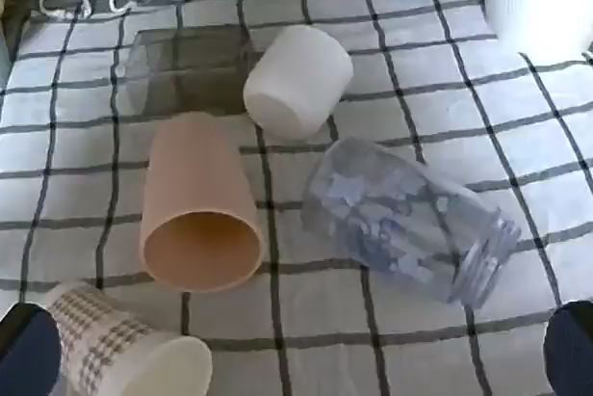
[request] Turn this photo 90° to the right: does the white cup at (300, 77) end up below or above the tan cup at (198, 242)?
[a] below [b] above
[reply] a
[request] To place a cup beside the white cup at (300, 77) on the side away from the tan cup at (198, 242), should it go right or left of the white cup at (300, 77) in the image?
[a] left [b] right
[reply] b
